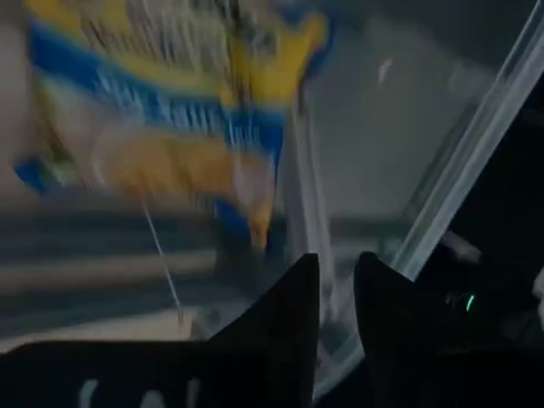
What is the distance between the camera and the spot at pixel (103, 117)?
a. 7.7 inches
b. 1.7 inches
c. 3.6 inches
a

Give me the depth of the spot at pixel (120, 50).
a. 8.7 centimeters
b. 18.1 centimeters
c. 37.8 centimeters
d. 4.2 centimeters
b

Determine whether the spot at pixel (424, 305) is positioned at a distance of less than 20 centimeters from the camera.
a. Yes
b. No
a

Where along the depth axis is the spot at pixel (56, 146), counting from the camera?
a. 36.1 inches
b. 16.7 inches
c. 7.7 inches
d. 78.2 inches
c

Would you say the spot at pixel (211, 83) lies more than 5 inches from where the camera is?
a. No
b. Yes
b

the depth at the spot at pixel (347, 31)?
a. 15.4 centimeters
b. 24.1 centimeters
b

